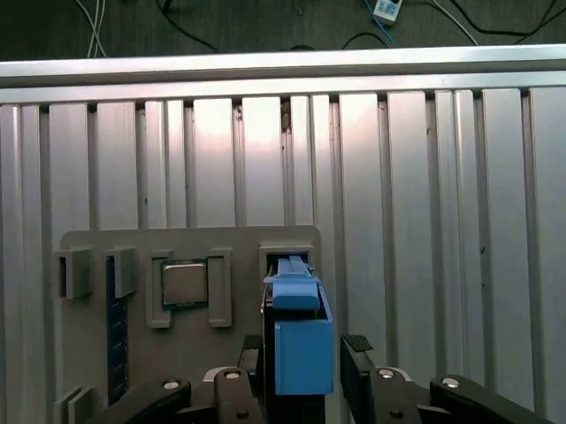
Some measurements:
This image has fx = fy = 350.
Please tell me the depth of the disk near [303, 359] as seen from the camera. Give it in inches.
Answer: 4.9 inches.
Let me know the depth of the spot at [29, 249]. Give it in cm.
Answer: Maybe 28.6 centimetres.
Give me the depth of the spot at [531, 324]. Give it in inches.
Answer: Close to 11.4 inches.
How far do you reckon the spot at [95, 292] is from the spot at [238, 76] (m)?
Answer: 0.211 metres or so.
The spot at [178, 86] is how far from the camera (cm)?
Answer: Somewhere near 29.0 centimetres.
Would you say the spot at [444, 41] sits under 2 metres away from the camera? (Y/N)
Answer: Y
